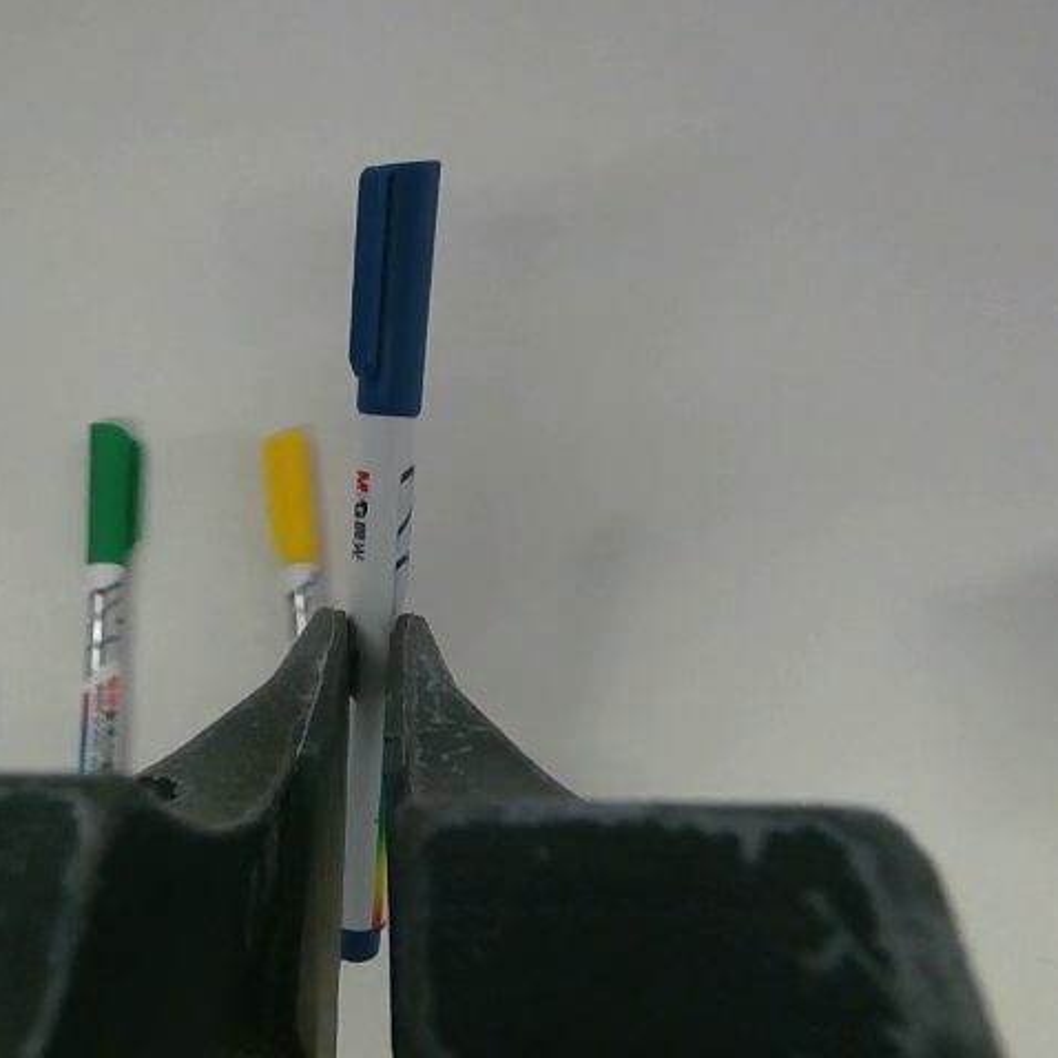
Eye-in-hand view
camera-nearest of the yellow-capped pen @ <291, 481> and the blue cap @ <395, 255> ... blue cap
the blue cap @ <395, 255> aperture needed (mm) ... 12
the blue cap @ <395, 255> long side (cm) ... 3.9
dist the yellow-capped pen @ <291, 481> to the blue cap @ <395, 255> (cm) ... 12.5
